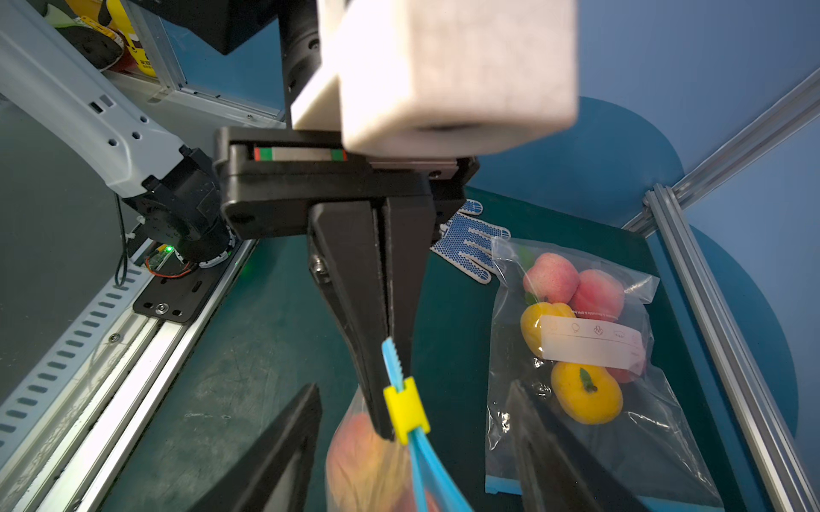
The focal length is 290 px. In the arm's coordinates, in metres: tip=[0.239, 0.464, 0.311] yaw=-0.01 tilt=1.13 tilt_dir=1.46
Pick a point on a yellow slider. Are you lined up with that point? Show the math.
Yellow slider: at (405, 410)
Going straight down, the gripper lands at: (411, 405)
Offset right in the image: about -0.004 m
Offset up in the image: about -0.003 m
Image right, in the arm's axes = (cos(yaw), sin(yaw)) = (cos(-0.01), sin(-0.01)) = (1.000, -0.010)
Image up, in the arm's axes = (-sin(yaw), cos(yaw)) = (0.010, 1.000)
Move = offset right * image right + offset up * image up = -0.004 * (1.000, -0.010) + (-0.003) * (0.010, 1.000) = (-0.004, -0.003) m
New position = tip + move = (0.239, 0.464) + (-0.004, -0.003) = (0.235, 0.461) m
Distance to move = sqrt((-0.004)^2 + (-0.003)^2) = 0.005 m
Lined up (within 0.02 m)? 0.005 < 0.02, so yes
